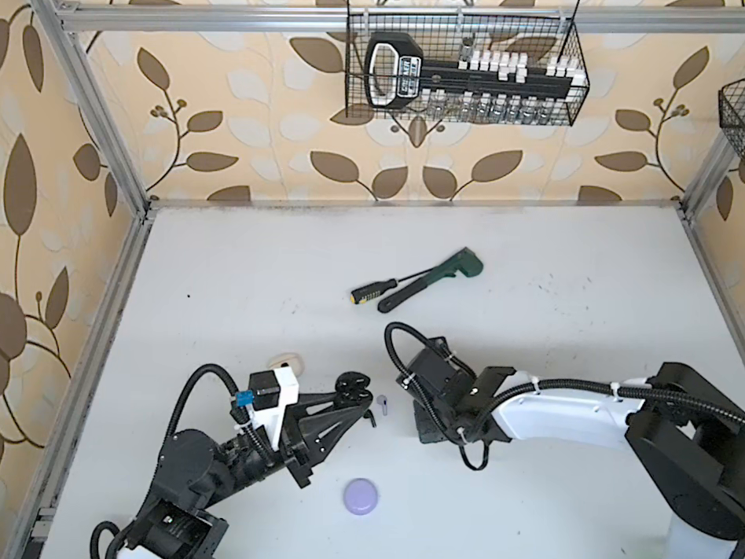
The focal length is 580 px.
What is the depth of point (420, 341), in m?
0.821
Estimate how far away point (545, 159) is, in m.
1.172
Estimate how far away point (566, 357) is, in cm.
100.1
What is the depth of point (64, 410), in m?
0.986
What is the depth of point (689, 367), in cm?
51.5
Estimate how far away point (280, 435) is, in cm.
62.5
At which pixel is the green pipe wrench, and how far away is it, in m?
(466, 262), 1.109 m
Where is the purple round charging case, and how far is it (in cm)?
(361, 494), 84.7 cm
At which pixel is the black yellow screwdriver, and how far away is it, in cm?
(362, 293), 105.2 cm
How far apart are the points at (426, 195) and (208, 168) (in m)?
0.459
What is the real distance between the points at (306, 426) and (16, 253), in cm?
55.0
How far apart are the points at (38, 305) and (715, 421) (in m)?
0.939
